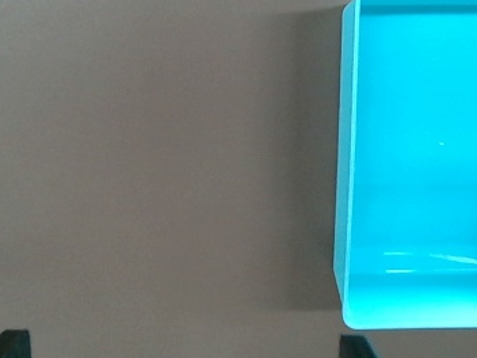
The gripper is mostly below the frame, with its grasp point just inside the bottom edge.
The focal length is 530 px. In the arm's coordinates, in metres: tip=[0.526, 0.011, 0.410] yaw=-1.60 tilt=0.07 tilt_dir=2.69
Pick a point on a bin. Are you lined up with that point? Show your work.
Bin: pixel (346, 166)
Spot straight below the gripper: (220, 140)
Offset right in the image ≈ 0.123 m
Offset up in the image ≈ -0.016 m
Image right, in the arm's axes = (cos(yaw), sin(yaw)) = (cos(-1.60), sin(-1.60)) = (-0.029, -1.000)
Image up, in the arm's axes = (-sin(yaw), cos(yaw)) = (1.000, -0.029)
Move = offset right × image right + offset up × image up = 0.123 × (-0.029, -1.000) + (-0.016) × (1.000, -0.029) = (-0.020, -0.123) m
New position = tip + move = (0.526, 0.011) + (-0.020, -0.123) = (0.506, -0.112) m
Distance to move = √((-0.020)² + (-0.123)²) = 0.125 m
Lined up (within 0.02 m)? 0.125 ≥ 0.02, so no
